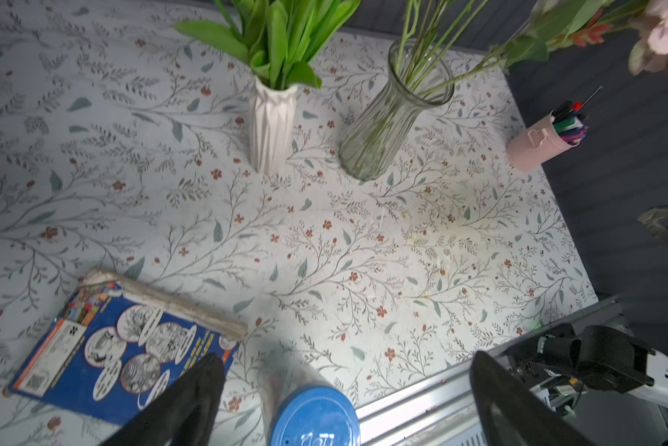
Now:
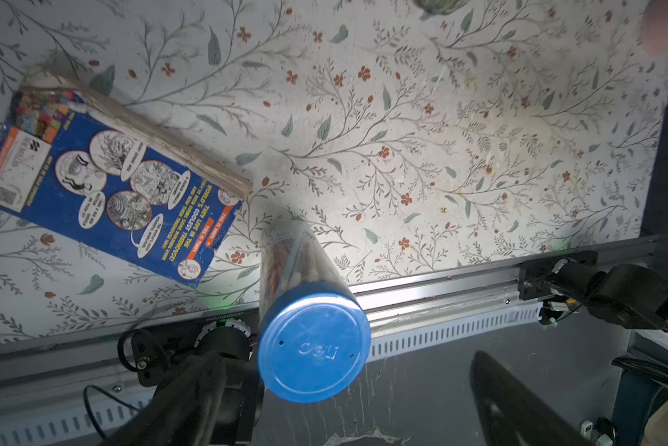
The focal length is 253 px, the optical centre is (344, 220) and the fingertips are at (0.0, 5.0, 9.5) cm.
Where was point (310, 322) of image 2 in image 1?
[308, 416]
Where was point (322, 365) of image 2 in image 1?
out of view
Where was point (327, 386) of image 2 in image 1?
out of view
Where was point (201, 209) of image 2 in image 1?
[203, 357]
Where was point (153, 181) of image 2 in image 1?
[165, 341]
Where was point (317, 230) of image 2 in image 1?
[308, 358]
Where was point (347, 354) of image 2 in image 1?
[342, 444]
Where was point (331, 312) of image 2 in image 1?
[323, 404]
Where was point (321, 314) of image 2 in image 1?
[315, 407]
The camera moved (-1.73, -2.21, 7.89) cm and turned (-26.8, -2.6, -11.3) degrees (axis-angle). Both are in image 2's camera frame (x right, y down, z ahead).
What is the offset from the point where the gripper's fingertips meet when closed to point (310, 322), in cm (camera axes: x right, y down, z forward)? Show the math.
In image 1: (308, 416)
Lens distortion: small, but non-square pixels can throw off triangulation
Depth ≈ 13.5 cm
Right of the camera ≈ -1.8 cm
Down from the camera ≈ 5.1 cm
Offset = (right, down, depth) - fingertips = (-1.8, 5.1, 13.5) - (0.0, 5.0, 9.5) = (-1.8, 0.1, 4.0) cm
Would the fingertips close on that exact spot? no
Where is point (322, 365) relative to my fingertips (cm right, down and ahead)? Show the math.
In image 1: out of view, so can't triangulate
Depth ≈ 14.3 cm
Right of the camera ≈ -1.2 cm
Down from the camera ≈ 7.7 cm
Offset = (right, down, depth) - fingertips = (-1.2, 7.7, 14.3) - (0.0, 5.0, 9.5) = (-1.2, 2.7, 4.8) cm
Would the fingertips close on that exact spot? no
